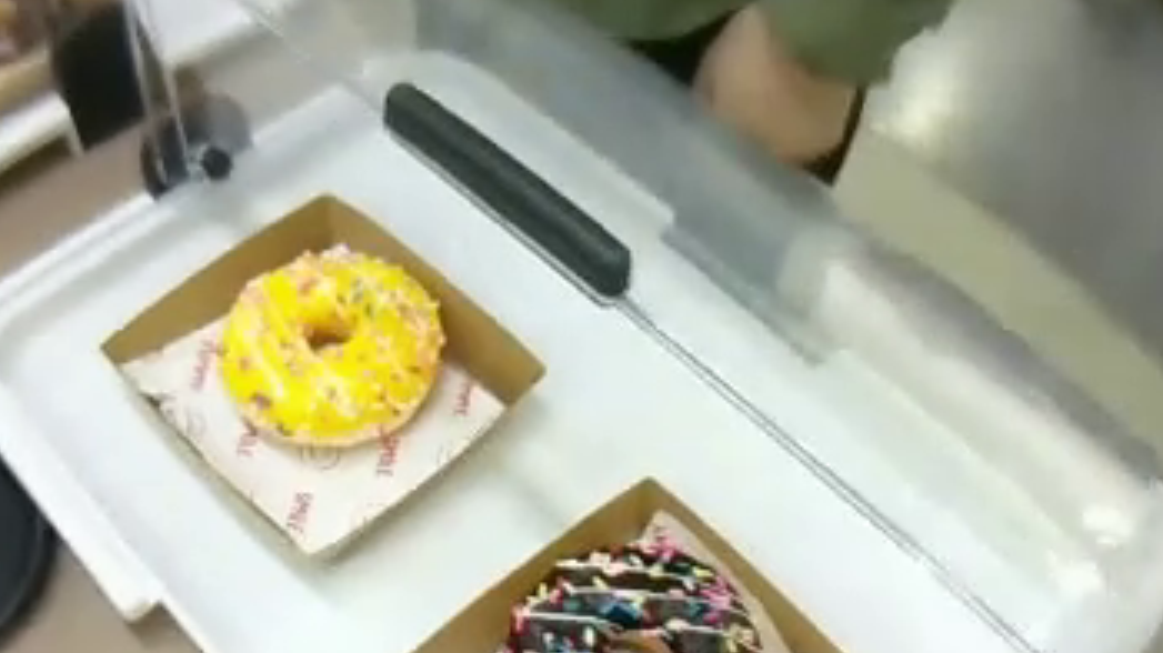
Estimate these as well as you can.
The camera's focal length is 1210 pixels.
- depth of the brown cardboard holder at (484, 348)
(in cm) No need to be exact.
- 50 centimetres.
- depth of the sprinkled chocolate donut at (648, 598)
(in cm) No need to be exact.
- 42 centimetres.
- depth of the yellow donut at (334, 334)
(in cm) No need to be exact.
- 51 centimetres.
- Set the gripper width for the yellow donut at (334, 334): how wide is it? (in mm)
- 88 millimetres.
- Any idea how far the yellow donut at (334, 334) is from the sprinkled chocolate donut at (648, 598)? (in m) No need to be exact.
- 0.18 metres.
